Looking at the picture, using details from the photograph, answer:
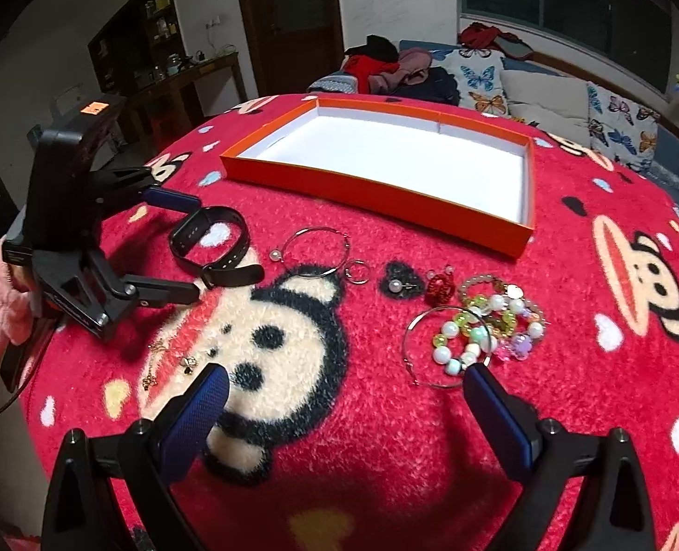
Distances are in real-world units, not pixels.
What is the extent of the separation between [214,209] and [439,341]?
210 millimetres

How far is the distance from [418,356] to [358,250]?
0.283 feet

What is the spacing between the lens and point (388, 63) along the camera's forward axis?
117.7 centimetres

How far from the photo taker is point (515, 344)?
5.34 inches

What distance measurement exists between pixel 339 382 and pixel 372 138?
0.28 metres

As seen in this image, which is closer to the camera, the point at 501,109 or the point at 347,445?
the point at 347,445

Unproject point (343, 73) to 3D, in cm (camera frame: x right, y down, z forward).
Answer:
(1.2, -105.1, 120.4)

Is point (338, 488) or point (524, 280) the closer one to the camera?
point (338, 488)

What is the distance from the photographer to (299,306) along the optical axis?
0.569 feet

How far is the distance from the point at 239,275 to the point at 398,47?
1.93 metres

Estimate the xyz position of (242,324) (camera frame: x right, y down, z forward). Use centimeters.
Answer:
(-6.0, 3.0, 16.8)

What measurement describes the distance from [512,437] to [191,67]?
275.4 centimetres

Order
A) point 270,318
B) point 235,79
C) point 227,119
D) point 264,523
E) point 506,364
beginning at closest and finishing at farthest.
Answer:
point 264,523 < point 506,364 < point 270,318 < point 227,119 < point 235,79

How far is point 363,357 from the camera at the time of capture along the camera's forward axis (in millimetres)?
147

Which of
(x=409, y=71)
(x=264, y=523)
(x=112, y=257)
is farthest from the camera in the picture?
(x=409, y=71)

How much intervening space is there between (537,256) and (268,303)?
203 mm

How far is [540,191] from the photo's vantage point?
23.4 centimetres

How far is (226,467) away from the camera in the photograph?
113 mm

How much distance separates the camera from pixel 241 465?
0.373ft

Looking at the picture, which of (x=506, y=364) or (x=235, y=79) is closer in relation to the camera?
(x=506, y=364)

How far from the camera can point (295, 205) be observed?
241 millimetres

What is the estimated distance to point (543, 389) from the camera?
122mm

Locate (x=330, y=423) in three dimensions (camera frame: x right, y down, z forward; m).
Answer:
(-0.005, 0.072, 0.126)
